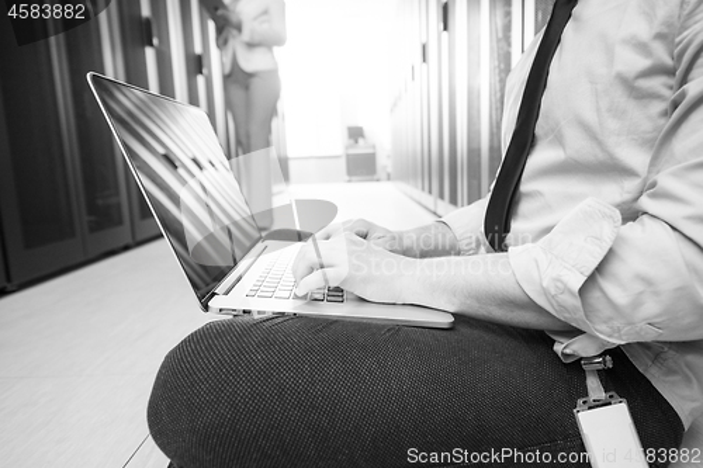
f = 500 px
Q: How far is the laptop keyboard at (286,284) away from the point at (653,253)?
A: Approximately 32.1 cm
Q: how far apart the point at (572,92) and the point at (650,260)
A: Approximately 17.7 cm
Q: The point at (671,66) is how far from the camera?
A: Approximately 39.0 cm
Q: What distance separates the laptop keyboard at (286,284) from the camera?
A: Approximately 50.6 cm
Q: The point at (653,253) or the point at (572,92), farther from camera?
A: The point at (572,92)
Q: Estimate the distance between the camera and the point at (650,260).
A: Approximately 34.9 cm
